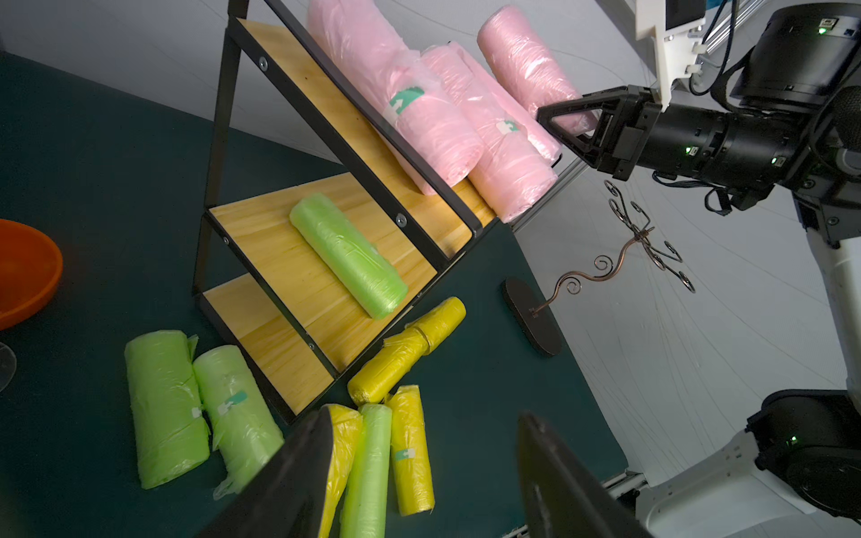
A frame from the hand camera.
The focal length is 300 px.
Would the left-right distance between the lime green roll at (x=348, y=253) and the pink roll at (x=518, y=57) start shrinking if the lime green roll at (x=348, y=253) rolled toward the right of the picture? -> yes
Reading the picture upward from its lower edge, which comes last, the lime green roll at (x=348, y=253) or the pink roll at (x=518, y=57)? -> the pink roll
If the frame were rotated by two half-turns, where would the lime green roll at (x=348, y=253) sit relative to the pink roll at (x=518, y=57), right or left? -> left
